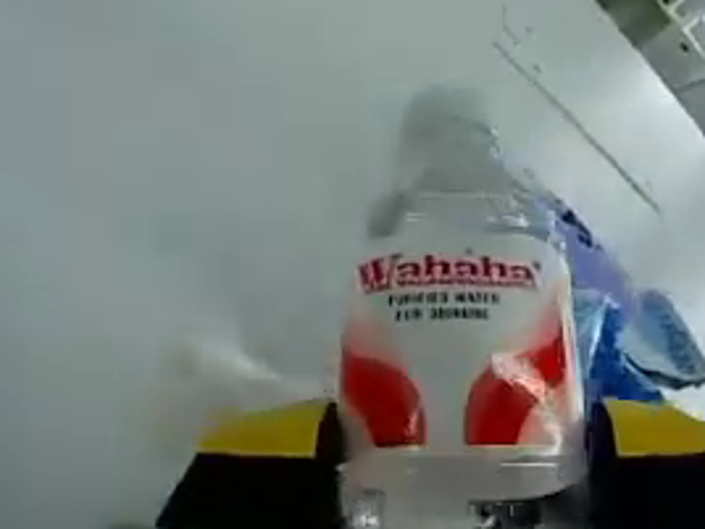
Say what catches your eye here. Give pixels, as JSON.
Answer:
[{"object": "Wahaha water bottle", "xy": [461, 406]}]

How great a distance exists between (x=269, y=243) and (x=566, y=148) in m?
0.325

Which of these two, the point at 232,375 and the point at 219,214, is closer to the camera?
the point at 232,375

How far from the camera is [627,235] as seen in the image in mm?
444

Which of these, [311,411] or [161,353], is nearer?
[311,411]

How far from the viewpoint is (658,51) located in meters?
2.841

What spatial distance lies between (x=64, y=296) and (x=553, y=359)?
0.133 m

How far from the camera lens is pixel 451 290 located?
103mm

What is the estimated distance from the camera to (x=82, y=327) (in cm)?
14.9

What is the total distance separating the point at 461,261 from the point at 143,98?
0.483 ft

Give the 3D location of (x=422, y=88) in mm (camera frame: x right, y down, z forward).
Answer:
(41, -108, 326)

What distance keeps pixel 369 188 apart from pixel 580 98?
0.382 meters

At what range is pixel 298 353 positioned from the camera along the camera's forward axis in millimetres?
194

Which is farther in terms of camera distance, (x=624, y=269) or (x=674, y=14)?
(x=674, y=14)

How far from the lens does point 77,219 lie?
161mm

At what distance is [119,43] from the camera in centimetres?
19.5

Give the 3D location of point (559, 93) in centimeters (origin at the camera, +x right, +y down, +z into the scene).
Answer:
(19.8, -16.4, 49.3)

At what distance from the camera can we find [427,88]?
0.332m
